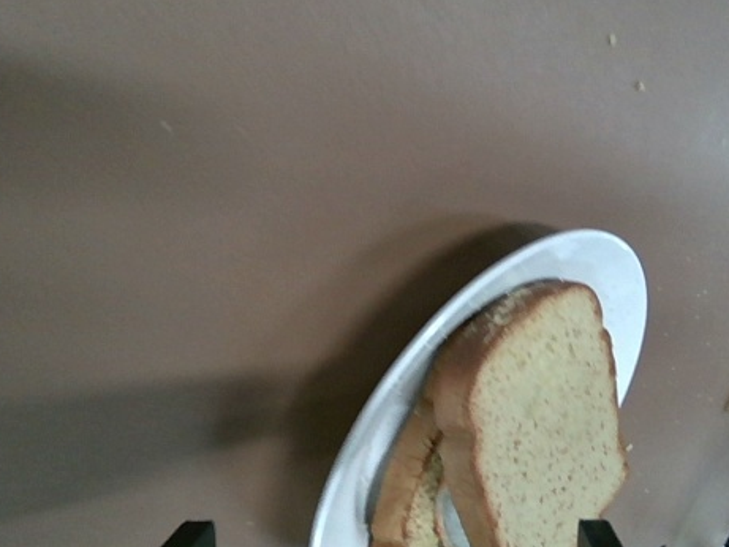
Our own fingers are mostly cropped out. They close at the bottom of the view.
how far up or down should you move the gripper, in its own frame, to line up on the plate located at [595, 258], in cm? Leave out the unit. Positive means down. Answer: -7
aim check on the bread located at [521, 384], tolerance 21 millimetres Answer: Nope.
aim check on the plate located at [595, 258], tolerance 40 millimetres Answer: Nope.
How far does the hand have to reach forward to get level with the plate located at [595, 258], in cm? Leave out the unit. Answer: 12
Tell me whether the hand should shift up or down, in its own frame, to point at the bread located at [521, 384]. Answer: up
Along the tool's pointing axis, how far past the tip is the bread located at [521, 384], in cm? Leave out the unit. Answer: 9
